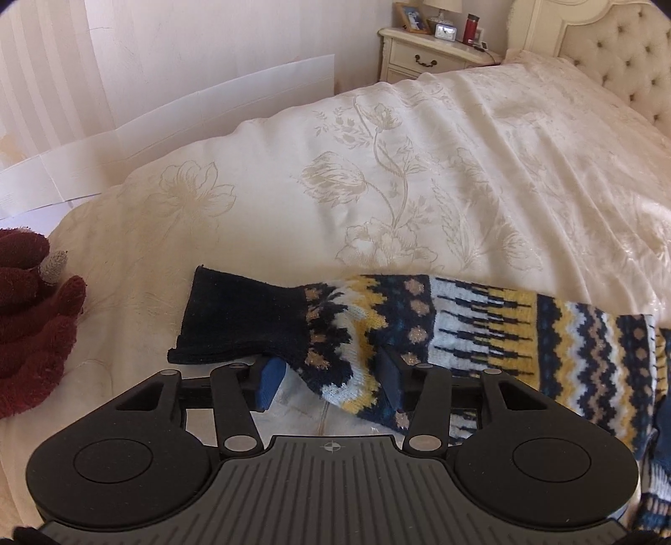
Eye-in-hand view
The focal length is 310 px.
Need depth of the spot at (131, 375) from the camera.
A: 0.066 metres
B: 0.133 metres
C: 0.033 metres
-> B
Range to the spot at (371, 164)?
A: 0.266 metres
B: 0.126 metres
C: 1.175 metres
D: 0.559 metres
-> A
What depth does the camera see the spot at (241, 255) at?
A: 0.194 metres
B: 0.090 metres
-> A
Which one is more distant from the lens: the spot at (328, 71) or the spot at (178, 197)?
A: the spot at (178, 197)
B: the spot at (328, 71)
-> B
